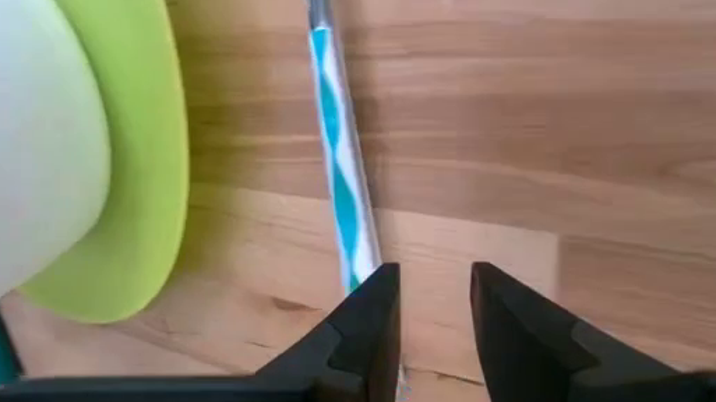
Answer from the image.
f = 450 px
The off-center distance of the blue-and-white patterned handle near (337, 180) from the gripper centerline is 2.9 centimeters to the left.
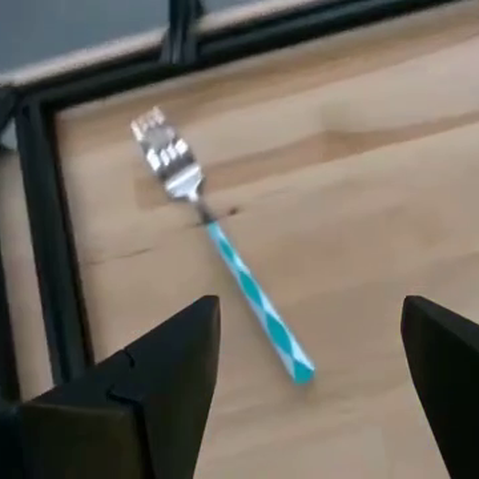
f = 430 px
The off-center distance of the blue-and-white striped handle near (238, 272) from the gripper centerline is 4.0 centimeters to the left.
